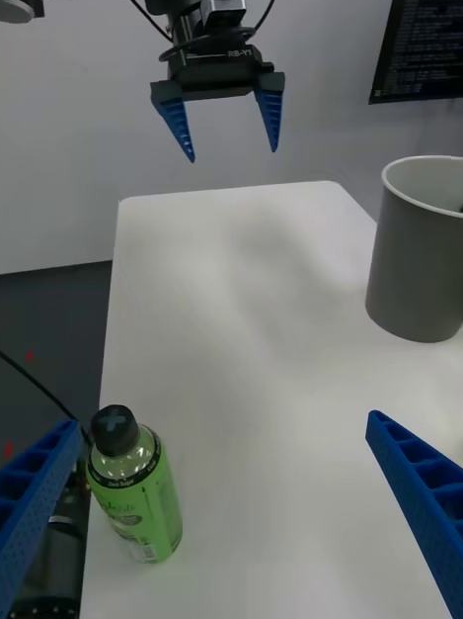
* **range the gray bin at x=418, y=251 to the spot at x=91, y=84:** 1.52 m
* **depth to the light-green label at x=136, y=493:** 0.28 m
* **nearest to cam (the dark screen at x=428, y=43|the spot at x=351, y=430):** The spot at x=351, y=430
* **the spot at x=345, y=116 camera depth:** 1.83 m
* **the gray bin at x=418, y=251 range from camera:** 0.52 m
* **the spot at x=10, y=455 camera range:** 1.24 m
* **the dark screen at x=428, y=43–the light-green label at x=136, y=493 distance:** 1.72 m
